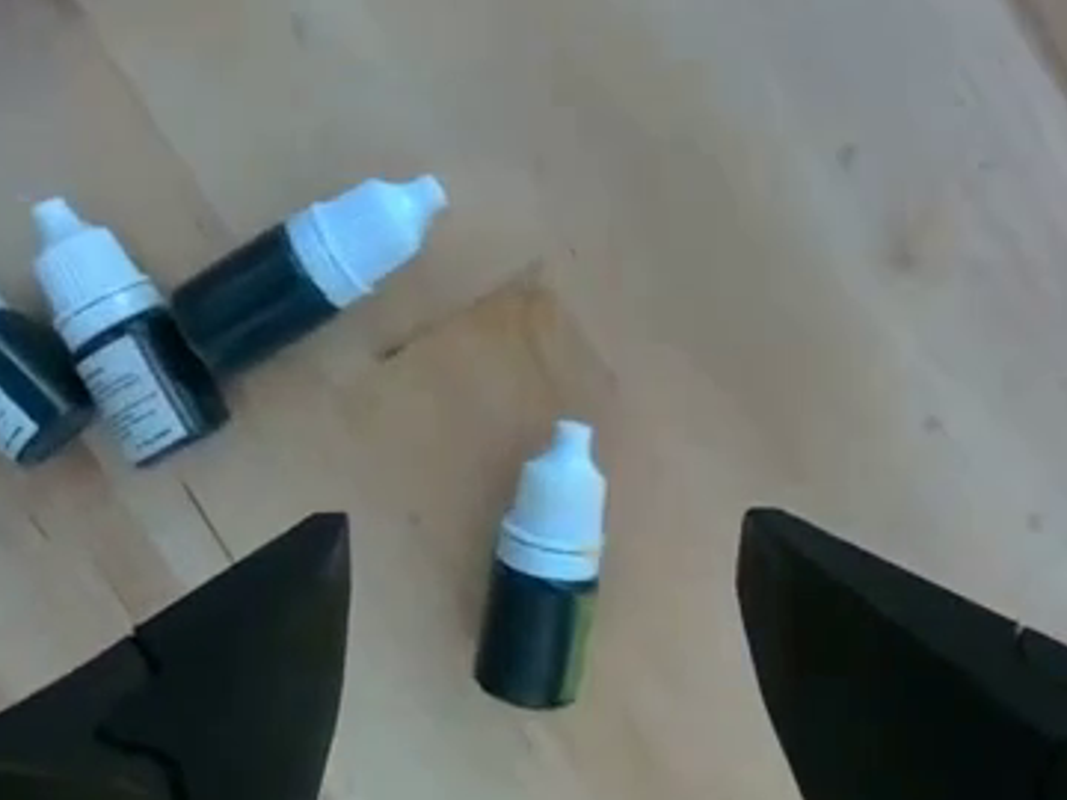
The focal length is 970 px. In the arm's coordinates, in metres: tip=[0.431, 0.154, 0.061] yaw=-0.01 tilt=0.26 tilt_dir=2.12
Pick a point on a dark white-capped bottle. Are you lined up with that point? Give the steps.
Dark white-capped bottle: pixel (540, 582)
Where the gripper would land: (585, 462)
Offset right in the picture ~ -0.007 m
Offset up in the picture ~ -0.020 m
Picture right, in the arm's axes = (cos(yaw), sin(yaw)) = (cos(-0.01), sin(-0.01)) = (1.000, -0.010)
Picture up, in the arm's axes = (-sin(yaw), cos(yaw)) = (0.010, 1.000)
Move = offset right * picture right + offset up * picture up = -0.007 * (1.000, -0.010) + (-0.020) * (0.010, 1.000) = (-0.007, -0.020) m
New position = tip + move = (0.431, 0.154) + (-0.007, -0.020) = (0.424, 0.134) m
Length of the move = sqrt((-0.007)**2 + (-0.020)**2) = 0.021 m
Lined up (within 0.02 m)? 0.021 >= 0.02, so no
